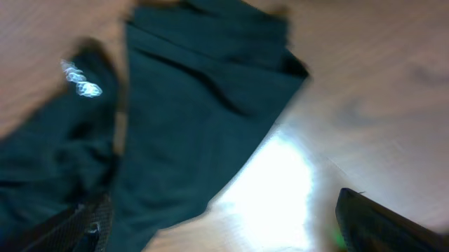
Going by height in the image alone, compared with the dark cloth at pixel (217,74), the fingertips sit lower.
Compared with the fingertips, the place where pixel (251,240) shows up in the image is lower.
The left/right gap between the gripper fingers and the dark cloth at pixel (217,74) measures 0.6 cm left.
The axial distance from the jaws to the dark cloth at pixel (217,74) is 18.0 cm.
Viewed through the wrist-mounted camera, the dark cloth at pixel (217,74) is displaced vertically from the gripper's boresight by 1.8 cm up.
